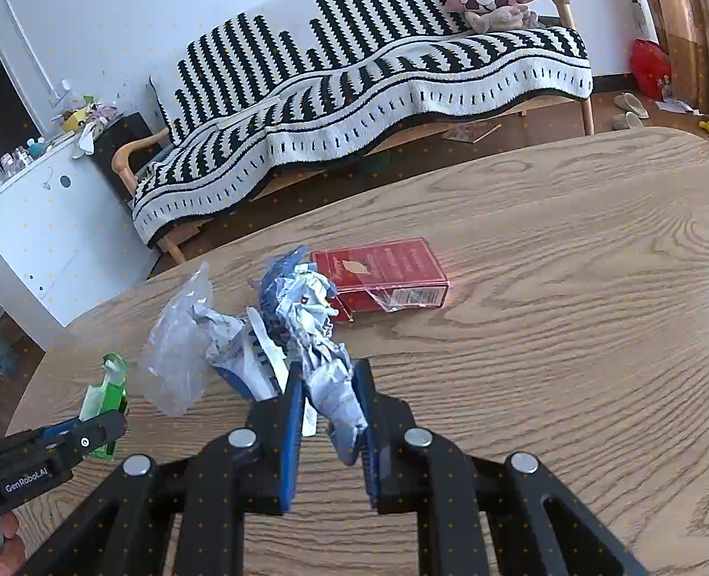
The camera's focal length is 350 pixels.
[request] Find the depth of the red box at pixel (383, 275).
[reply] 8.8 inches
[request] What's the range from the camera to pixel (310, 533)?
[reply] 5.9 inches
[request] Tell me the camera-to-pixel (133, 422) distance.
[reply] 9.9 inches
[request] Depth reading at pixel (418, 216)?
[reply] 12.5 inches
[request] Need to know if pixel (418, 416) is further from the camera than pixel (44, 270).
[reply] no
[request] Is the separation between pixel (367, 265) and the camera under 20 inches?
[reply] yes
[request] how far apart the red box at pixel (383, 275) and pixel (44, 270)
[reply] 56.3 inches
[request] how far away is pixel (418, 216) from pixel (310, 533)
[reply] 10.7 inches
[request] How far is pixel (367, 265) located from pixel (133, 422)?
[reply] 10.0 inches
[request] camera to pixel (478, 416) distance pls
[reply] 6.6 inches
